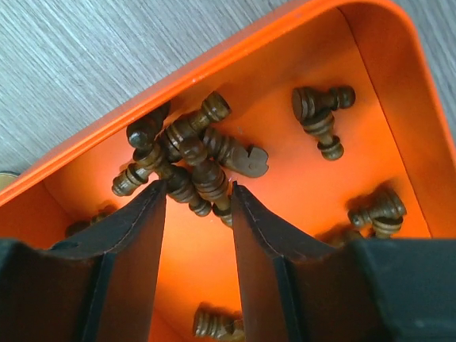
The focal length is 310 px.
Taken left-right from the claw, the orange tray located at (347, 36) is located 69 millimeters to the right.
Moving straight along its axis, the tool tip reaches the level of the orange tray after 49 millimeters.
